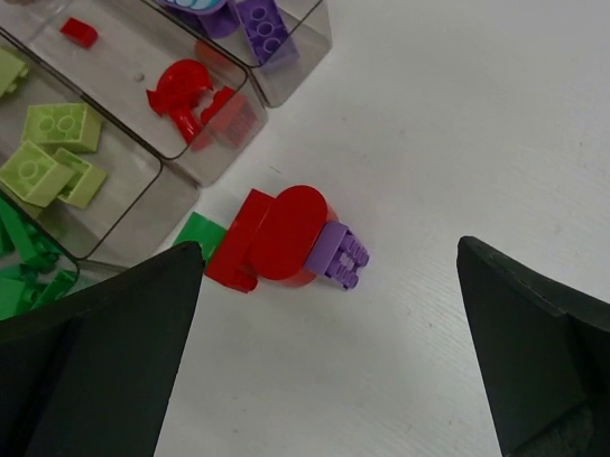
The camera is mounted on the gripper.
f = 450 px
Which side of the purple brick at <266, 30>, left or right in the camera view, faces away from the lime yellow-green brick at <54, 126>? right
If this photo were printed on thin paper and held up to a light, would the purple brick at <266, 30> look to the left or right of the lime yellow-green brick at <54, 126> when seen from the front? right
If each object's y is its pixel distance from the top edge of the image, which is nearer zero, the purple brick at <266, 30> or the lime yellow-green brick at <54, 126>? the purple brick
In top-left-origin pixel coordinates, is the y of the purple brick at <266, 30> minus the y of the lime yellow-green brick at <54, 126> negative or positive? negative
